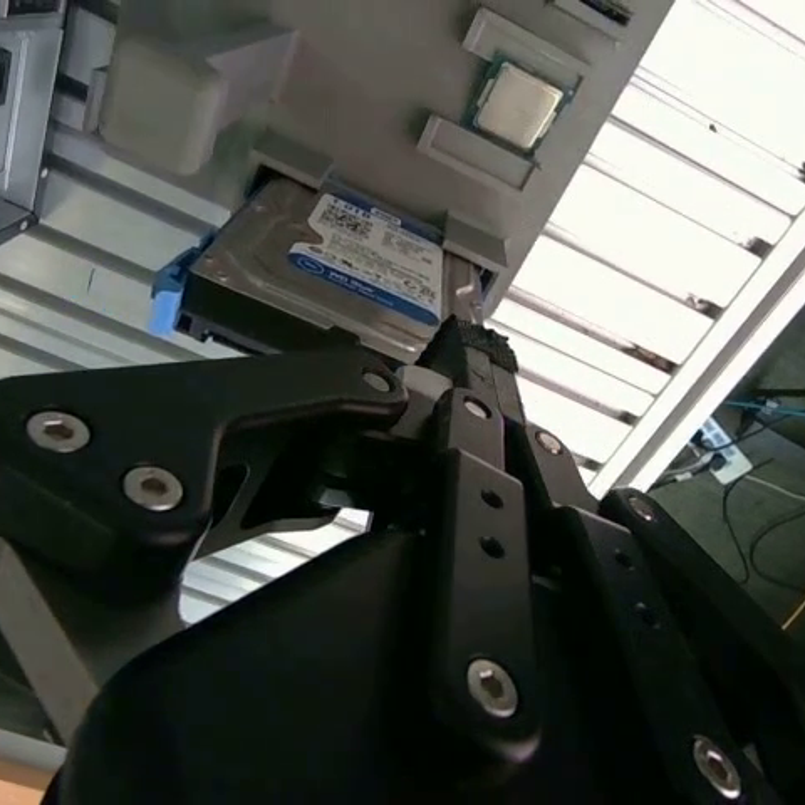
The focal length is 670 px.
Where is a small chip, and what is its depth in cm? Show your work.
Position in the image: (519, 104)
Endpoints: (483, 90), (551, 124)
Apparent size = sqrt((551 - 483)^2 + (124 - 90)^2) = 76 px
Physical size: about 3.4 cm
Distance = focal length * physical size / apparent size = 670 * 3.4 / 76 = 30.0 cm
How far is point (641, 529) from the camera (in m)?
0.11
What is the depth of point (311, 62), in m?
0.30
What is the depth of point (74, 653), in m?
0.06
